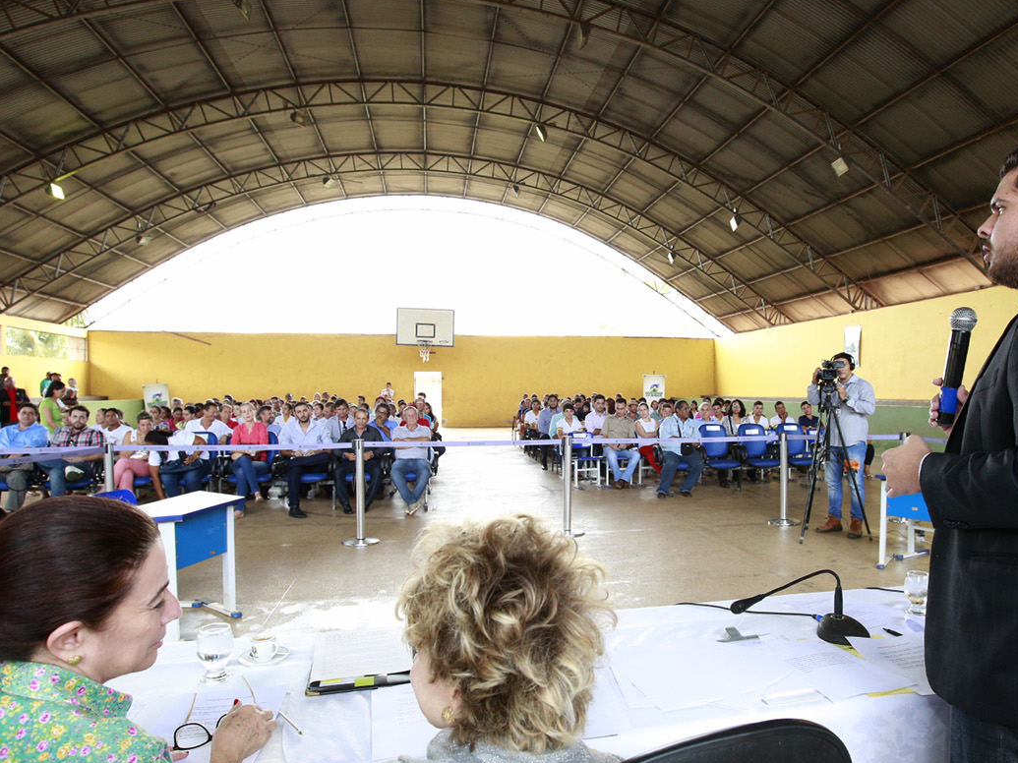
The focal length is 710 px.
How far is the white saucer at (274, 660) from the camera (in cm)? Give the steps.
Edges: (237, 660), (289, 653)
Real span parallel to the image plane ≈ 10.9 cm
Span in the image = √((289 - 237)² + (660 - 653)²) = 52 px
Depth = focal length × real span / span in the image = 710 × 10.9 / 52 = 148.8 cm
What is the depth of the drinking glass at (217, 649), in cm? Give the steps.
Edges: (214, 622), (214, 684)
Real span parallel to the image plane ≈ 11.6 cm
Span in the image = 684 - 622 = 62 px
Depth = focal length × real span / span in the image = 710 × 11.6 / 62 = 132.8 cm
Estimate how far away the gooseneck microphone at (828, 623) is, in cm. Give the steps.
Edges: (734, 614), (839, 575)
Real span parallel to the image plane ≈ 24.4 cm
Span in the image = √((839 - 734)² + (614 - 575)²) = 112 px
Depth = focal length × real span / span in the image = 710 × 24.4 / 112 = 154.7 cm
